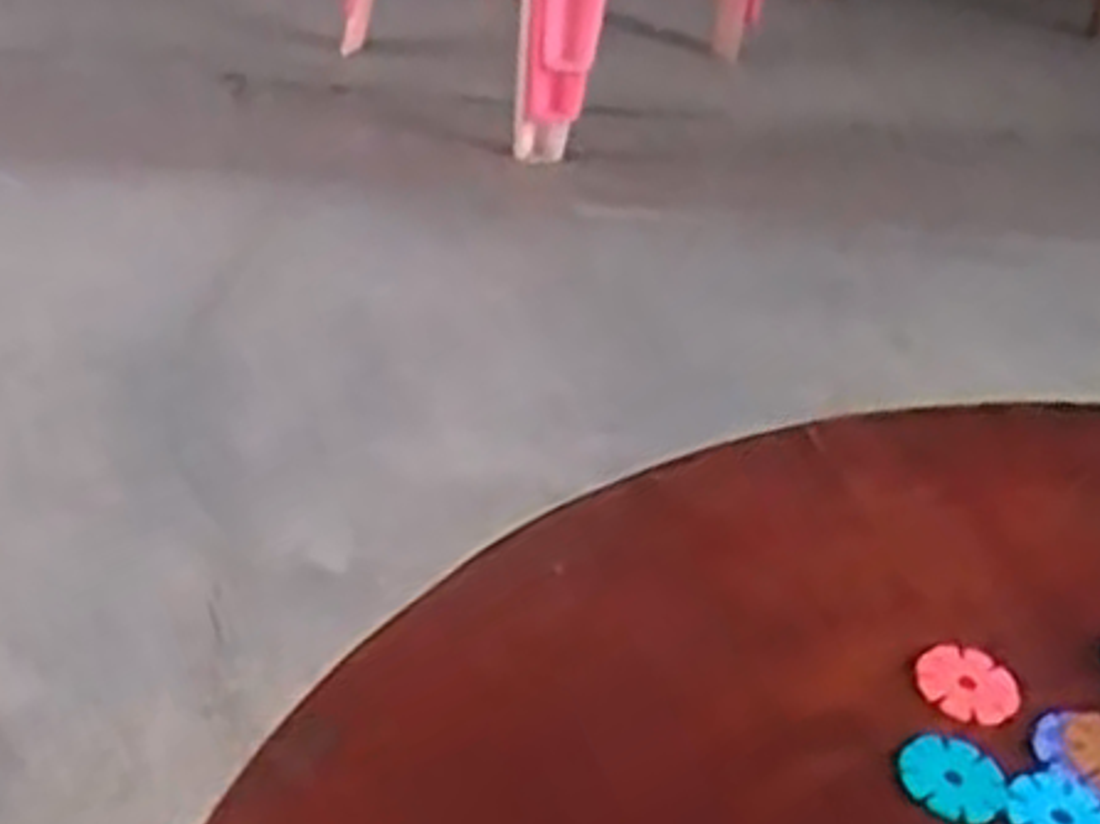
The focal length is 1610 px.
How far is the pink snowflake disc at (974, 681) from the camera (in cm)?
53.4
